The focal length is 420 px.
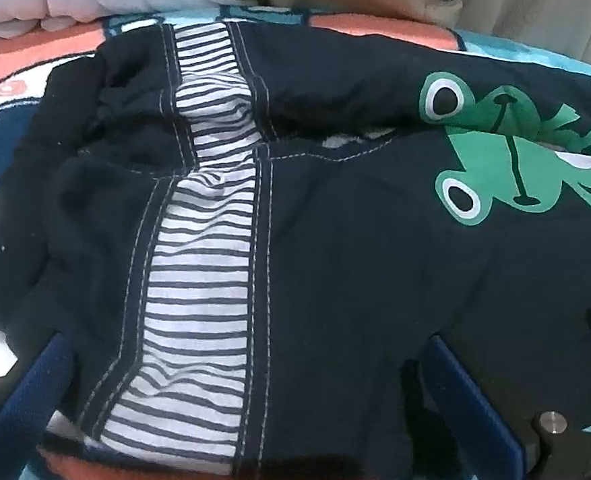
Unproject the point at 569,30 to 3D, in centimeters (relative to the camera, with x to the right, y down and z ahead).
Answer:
(30.9, -21.8, 33.7)

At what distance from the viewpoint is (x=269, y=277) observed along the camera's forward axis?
154mm

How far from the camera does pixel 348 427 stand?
4.84 inches

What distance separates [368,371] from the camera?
0.444ft

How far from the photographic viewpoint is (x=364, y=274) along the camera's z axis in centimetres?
16.0

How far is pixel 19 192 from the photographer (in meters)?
0.14

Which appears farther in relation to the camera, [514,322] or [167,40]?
[167,40]

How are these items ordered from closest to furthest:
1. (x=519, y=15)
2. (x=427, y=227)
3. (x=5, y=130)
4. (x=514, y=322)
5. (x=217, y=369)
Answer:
(x=217, y=369) < (x=514, y=322) < (x=427, y=227) < (x=5, y=130) < (x=519, y=15)

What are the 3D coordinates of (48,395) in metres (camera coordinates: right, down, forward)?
(-0.065, 0.044, 0.092)

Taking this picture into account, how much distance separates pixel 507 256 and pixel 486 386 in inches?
4.10

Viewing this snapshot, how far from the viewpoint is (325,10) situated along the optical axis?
31.9cm

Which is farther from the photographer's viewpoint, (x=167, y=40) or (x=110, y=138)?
(x=167, y=40)

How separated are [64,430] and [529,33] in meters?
0.50

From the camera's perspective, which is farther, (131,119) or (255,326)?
(131,119)

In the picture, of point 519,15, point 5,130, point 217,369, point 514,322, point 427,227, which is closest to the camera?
point 217,369

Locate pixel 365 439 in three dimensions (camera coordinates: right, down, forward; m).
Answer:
(0.024, 0.064, 0.121)

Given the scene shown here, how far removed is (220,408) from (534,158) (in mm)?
217

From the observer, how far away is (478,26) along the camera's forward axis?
0.36m

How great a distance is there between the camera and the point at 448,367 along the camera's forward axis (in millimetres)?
102

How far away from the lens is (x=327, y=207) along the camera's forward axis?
0.18 meters

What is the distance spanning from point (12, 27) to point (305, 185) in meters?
0.32

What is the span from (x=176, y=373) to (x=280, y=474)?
0.155 ft

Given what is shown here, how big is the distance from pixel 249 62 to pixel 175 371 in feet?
0.57
